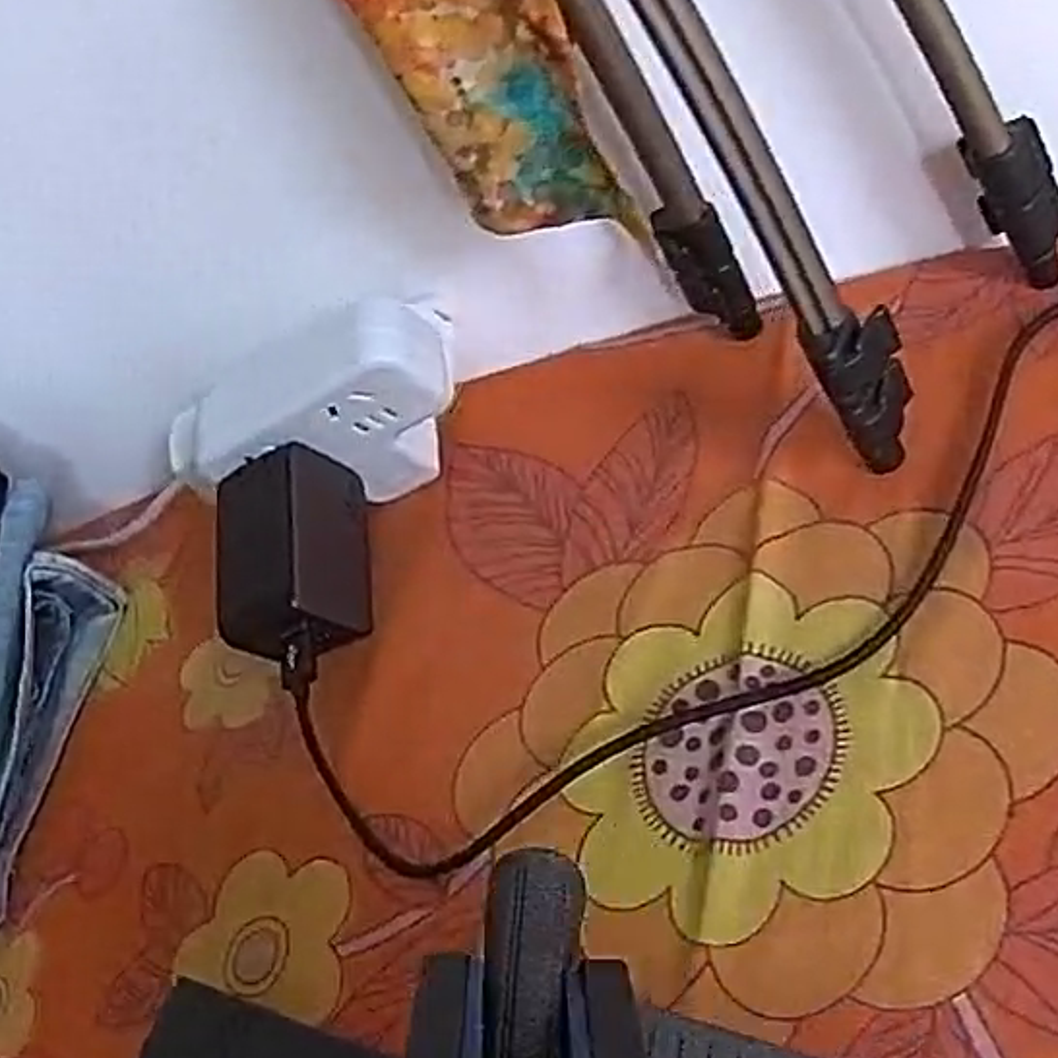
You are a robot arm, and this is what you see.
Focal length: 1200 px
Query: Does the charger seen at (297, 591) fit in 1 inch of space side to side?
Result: nope
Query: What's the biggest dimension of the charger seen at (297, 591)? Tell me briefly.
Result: 3.2 inches end to end.
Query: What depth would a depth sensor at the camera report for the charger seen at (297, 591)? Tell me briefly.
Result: 14.9 inches, roughly.
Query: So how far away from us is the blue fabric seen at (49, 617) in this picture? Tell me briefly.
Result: Maybe 20.0 inches.
